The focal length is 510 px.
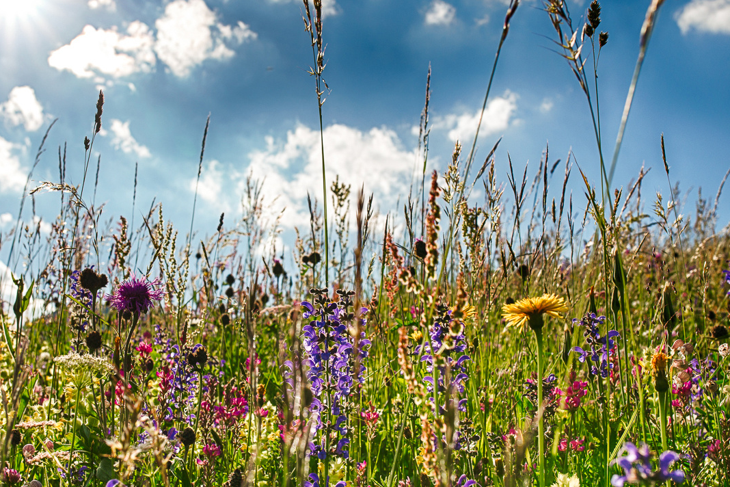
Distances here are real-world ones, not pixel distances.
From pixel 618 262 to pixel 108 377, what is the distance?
5.82 ft

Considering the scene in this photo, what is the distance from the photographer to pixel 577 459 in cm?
215

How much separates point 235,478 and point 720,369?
2.59 metres

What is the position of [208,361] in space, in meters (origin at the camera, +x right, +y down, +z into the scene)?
(-0.73, 0.55, 2.32)

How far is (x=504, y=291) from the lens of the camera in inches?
151

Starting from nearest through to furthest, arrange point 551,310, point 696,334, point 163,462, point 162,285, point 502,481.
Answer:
1. point 163,462
2. point 502,481
3. point 551,310
4. point 162,285
5. point 696,334

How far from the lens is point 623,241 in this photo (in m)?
3.92

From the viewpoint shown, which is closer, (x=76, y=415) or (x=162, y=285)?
(x=76, y=415)

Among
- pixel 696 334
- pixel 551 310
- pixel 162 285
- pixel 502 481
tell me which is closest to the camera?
pixel 502 481

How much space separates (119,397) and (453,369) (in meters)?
1.42

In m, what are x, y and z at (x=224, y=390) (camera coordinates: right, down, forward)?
(-0.66, 0.69, 2.33)

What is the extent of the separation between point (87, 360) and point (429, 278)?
0.92 meters

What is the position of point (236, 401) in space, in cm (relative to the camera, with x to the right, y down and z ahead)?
(-67, 82, 257)

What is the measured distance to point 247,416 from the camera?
241cm

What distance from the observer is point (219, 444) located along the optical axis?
2006mm

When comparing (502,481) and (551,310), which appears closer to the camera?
(502,481)

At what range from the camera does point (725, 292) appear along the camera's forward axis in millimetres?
5043

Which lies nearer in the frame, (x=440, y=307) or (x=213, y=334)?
(x=440, y=307)

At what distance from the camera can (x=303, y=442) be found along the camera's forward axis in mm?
938

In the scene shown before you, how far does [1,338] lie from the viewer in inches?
138

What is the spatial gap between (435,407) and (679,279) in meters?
4.83

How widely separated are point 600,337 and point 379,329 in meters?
1.06

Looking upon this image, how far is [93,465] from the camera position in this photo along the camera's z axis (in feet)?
6.50
